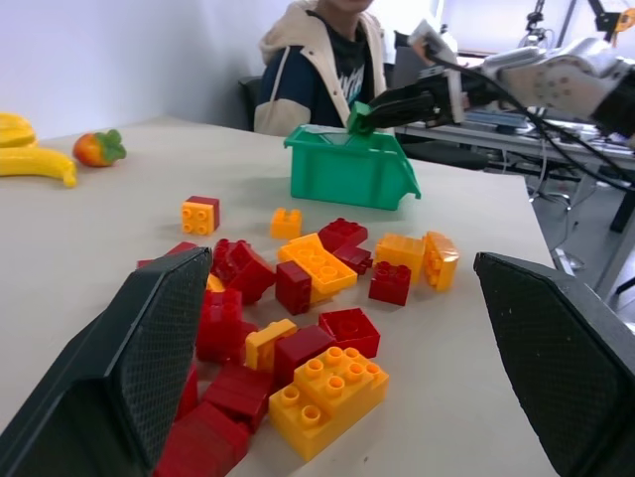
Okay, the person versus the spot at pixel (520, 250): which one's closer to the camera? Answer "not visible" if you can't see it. the spot at pixel (520, 250)
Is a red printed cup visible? no
